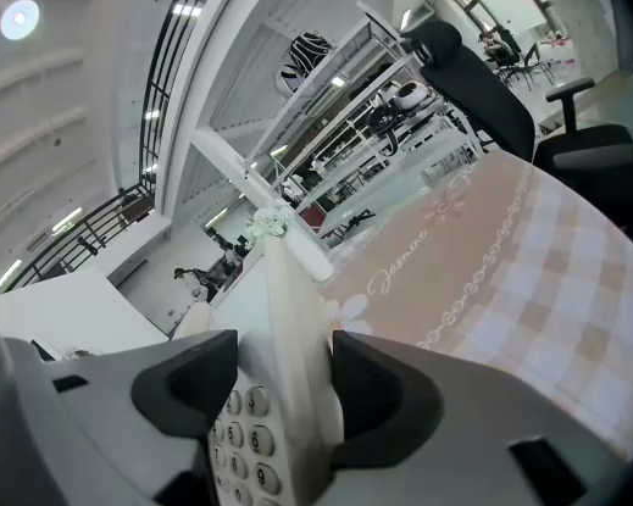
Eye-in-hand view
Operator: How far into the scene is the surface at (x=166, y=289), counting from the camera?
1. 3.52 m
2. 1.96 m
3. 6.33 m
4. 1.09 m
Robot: 1.
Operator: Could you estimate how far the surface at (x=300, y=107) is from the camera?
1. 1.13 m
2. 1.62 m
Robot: 2.
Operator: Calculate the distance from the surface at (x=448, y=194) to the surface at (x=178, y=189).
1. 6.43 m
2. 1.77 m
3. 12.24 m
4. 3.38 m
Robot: 4.
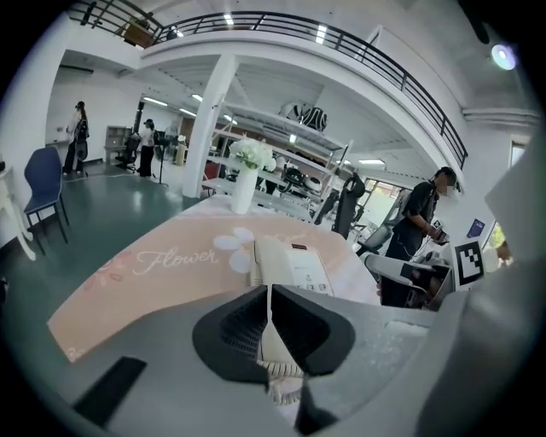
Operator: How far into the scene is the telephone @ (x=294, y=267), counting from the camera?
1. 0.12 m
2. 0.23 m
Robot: 2.
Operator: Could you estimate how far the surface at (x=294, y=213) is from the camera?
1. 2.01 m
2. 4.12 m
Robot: 1.
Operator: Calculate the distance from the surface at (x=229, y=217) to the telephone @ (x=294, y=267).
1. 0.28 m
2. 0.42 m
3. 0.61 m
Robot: 1.
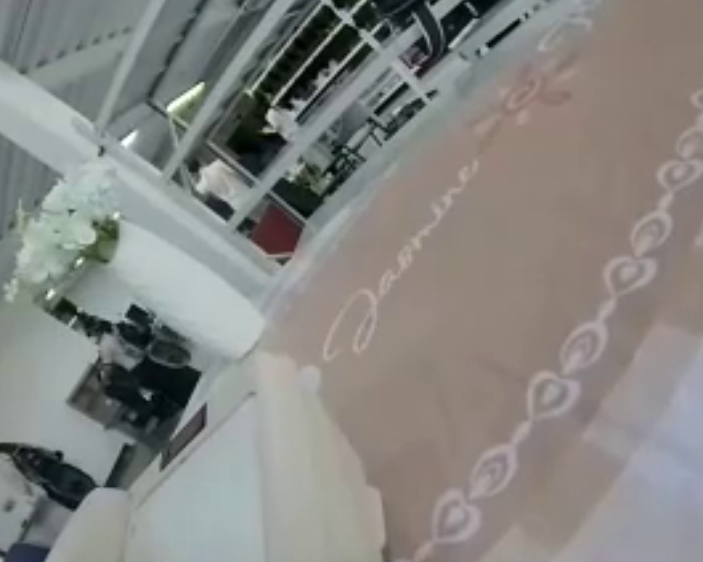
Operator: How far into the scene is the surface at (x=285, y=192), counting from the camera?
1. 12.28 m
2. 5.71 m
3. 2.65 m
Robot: 3.
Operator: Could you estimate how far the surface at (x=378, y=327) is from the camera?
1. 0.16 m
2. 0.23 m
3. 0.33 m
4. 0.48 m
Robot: 2.
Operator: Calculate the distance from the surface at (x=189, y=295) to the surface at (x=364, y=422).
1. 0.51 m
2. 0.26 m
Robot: 2.
